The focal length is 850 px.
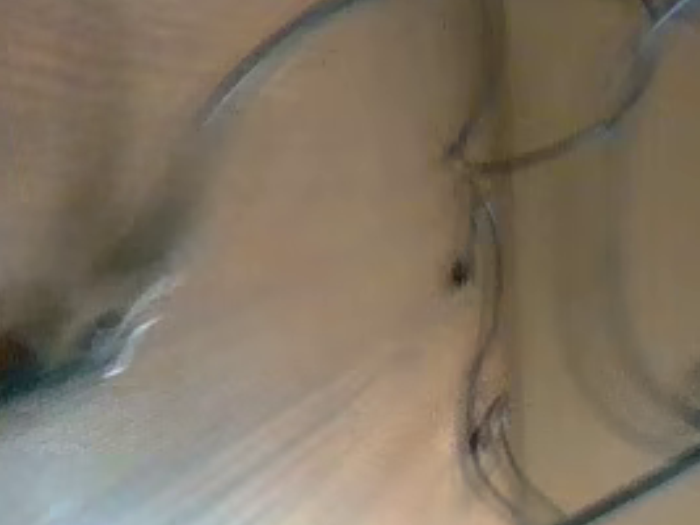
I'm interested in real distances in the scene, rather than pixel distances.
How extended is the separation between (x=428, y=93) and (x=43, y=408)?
0.458 m

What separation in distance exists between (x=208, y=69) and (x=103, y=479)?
6.39 inches

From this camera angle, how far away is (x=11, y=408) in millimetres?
226

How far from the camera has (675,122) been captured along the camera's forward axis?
892mm

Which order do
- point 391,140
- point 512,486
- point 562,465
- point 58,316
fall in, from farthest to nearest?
point 562,465 > point 512,486 > point 391,140 > point 58,316

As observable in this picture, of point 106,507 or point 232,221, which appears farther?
point 232,221

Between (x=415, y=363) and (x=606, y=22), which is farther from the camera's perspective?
(x=606, y=22)

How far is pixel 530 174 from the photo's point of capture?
37.33 inches

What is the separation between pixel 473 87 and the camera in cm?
77.5

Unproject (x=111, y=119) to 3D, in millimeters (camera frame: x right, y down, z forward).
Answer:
(-76, -45, 277)

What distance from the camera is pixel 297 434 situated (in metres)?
0.392

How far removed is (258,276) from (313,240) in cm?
6.4

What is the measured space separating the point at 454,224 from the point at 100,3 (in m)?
0.451

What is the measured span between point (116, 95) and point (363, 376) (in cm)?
24.5

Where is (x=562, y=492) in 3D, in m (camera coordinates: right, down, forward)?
(0.245, 0.265, 0.964)

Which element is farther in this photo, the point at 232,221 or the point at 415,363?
the point at 415,363

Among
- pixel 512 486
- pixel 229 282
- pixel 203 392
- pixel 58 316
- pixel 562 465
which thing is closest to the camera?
pixel 58 316

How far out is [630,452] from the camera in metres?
0.934

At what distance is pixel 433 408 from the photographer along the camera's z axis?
612mm

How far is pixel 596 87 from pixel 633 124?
5.5 centimetres

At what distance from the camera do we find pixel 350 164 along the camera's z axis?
478mm

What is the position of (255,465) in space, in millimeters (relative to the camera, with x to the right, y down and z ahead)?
(-40, 86, 354)

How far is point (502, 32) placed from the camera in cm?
92.3
